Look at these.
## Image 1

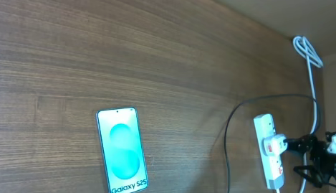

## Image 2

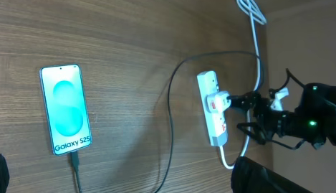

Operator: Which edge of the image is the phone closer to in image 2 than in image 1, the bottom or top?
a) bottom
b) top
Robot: b) top
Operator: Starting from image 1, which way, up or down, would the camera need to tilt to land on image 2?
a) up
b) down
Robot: b) down
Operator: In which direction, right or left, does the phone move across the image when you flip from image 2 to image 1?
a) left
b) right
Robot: b) right
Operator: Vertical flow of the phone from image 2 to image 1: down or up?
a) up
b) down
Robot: b) down
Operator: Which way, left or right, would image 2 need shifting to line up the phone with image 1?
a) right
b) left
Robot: a) right
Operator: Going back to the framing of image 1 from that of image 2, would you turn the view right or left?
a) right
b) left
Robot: b) left
